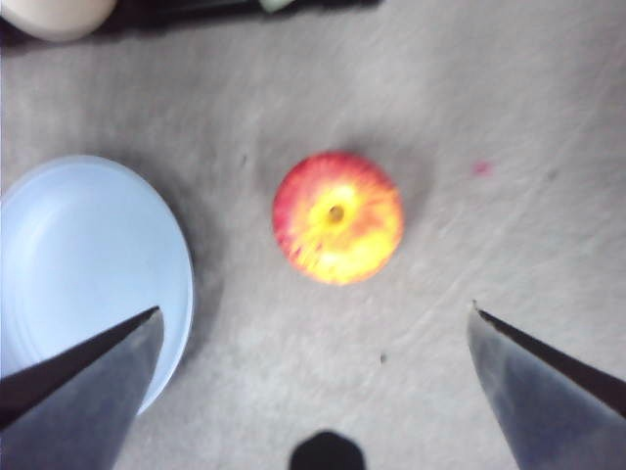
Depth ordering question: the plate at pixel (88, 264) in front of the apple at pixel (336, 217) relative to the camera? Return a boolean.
false
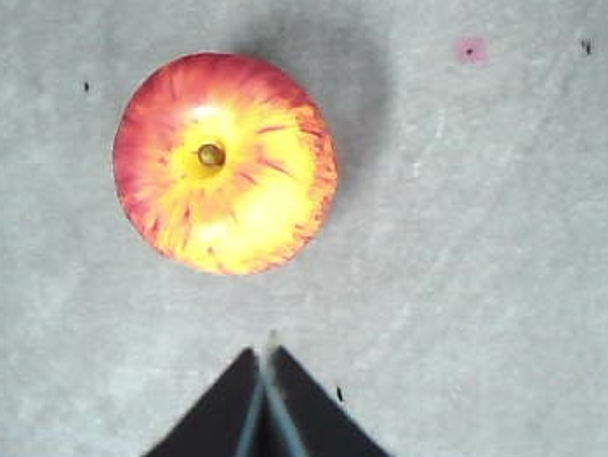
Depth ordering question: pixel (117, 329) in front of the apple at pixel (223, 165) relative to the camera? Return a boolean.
false
